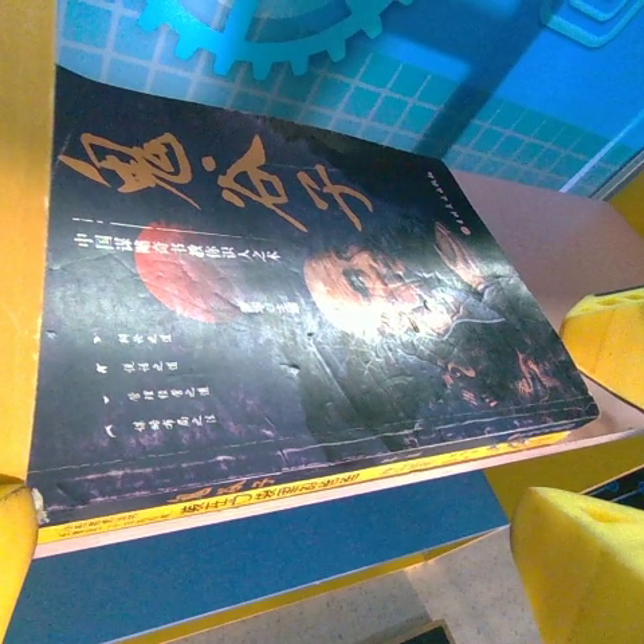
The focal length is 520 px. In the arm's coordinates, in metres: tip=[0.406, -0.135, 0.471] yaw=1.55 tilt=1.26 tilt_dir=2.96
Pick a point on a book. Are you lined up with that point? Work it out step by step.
Book: at (287, 314)
Spot straight below the gripper: (208, 565)
Error right in the image ≈ 0.017 m
Error up in the image ≈ 0.076 m
Image right, in the arm's axes = (cos(yaw), sin(yaw)) = (cos(1.55), sin(1.55)) = (0.021, 1.000)
Image up, in the arm's axes = (-sin(yaw), cos(yaw)) = (-1.000, 0.021)
Move = error right × image right + error up × image up = 0.017 × (0.021, 1.000) + 0.076 × (-1.000, 0.021) = (-0.076, 0.019) m
Goal = tip + move = (0.406, -0.135) + (-0.076, 0.019) = (0.330, -0.116) m
Length of the move = √((-0.076)² + 0.019²) = 0.078 m
Lined up (within 0.02 m)? 0.078 ≥ 0.02, so no
